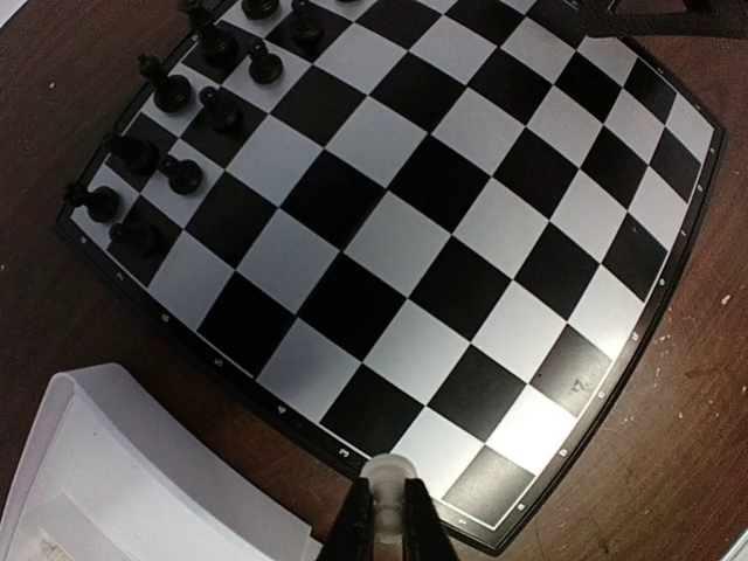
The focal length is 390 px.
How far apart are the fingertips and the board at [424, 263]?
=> 9.2 cm
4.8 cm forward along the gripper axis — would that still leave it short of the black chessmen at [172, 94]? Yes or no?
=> yes
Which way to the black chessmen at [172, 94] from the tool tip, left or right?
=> left
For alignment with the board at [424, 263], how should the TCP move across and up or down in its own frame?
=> right by 1.4 cm; up by 3.2 cm
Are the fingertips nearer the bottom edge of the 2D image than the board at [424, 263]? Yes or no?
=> yes
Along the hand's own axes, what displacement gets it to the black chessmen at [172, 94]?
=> left by 10.0 cm; up by 10.9 cm; forward by 10.8 cm
